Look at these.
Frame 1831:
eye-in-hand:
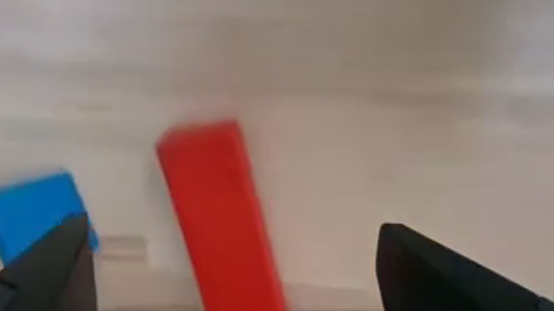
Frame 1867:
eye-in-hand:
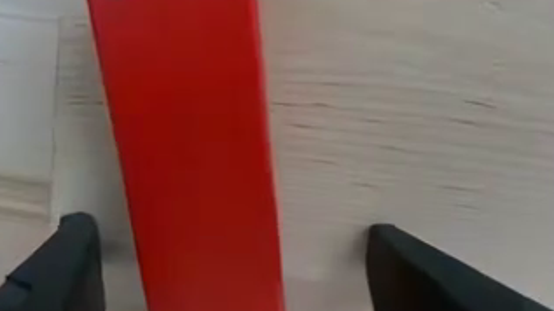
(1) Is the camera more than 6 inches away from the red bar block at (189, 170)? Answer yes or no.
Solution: no
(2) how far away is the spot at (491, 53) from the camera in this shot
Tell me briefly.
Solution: About 3.6 inches.
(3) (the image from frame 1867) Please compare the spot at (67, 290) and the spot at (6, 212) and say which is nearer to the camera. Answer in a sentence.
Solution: The spot at (67, 290) is closer to the camera.
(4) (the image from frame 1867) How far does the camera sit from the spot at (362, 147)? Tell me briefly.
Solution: Maybe 3.8 inches.
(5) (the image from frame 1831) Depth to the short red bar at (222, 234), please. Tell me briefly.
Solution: Close to 7.1 inches.
